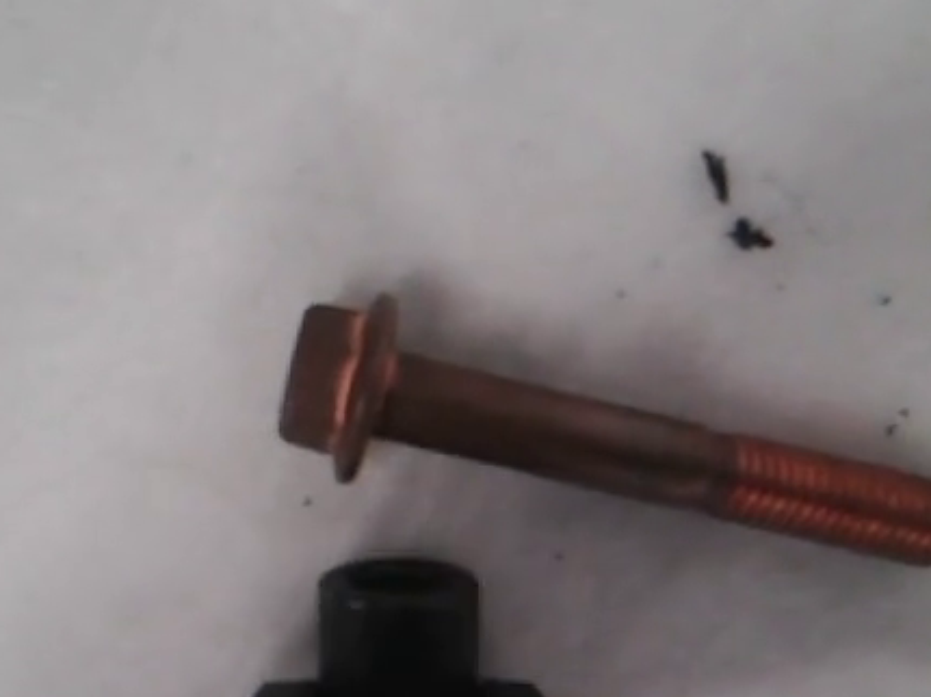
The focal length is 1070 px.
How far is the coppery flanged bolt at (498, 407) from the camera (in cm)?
11.5
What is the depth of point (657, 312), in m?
0.122
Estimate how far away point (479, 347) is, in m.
0.123
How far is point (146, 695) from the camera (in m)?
0.131
